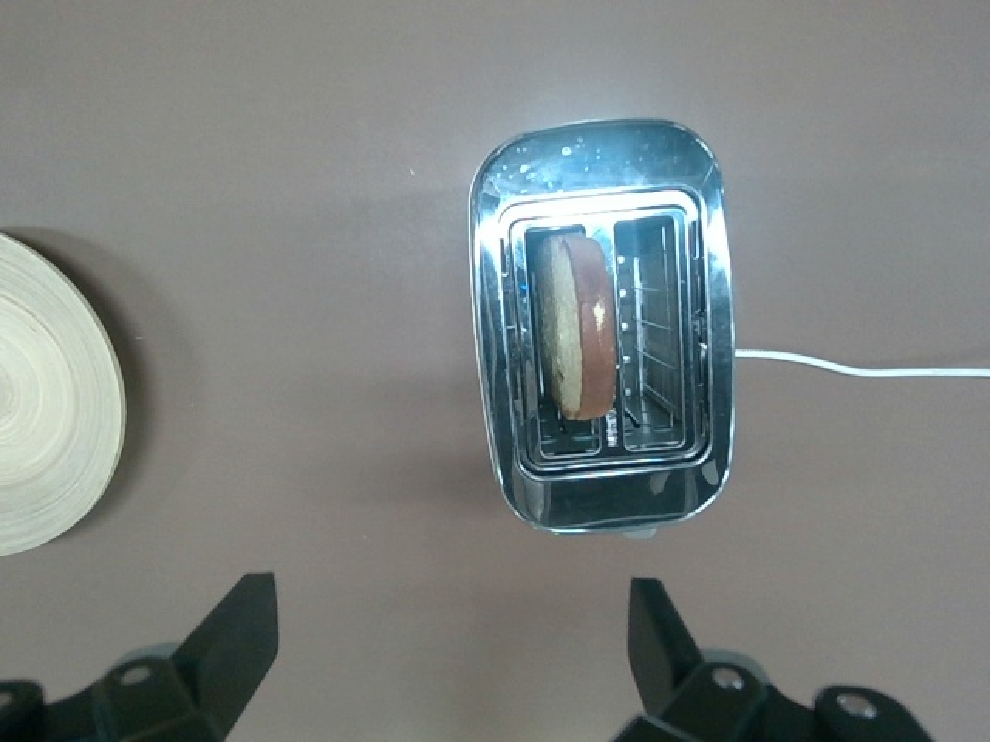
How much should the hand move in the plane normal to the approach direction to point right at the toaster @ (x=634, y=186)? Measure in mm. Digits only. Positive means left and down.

(-91, -146)

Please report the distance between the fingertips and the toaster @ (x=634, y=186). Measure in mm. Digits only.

261

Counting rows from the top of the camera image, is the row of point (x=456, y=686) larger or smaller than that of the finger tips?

larger

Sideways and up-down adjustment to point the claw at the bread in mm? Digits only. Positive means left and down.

(-52, -76)

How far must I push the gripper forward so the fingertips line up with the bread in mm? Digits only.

155

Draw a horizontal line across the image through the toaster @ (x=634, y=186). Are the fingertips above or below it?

below

